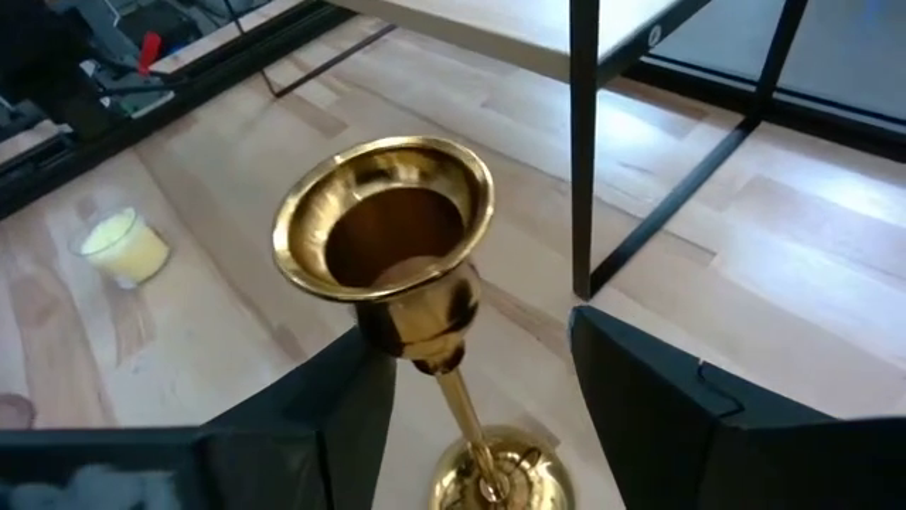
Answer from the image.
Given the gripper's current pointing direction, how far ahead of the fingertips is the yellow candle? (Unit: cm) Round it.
About 22 centimeters.

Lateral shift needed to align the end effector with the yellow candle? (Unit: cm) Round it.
25 centimeters to the left.

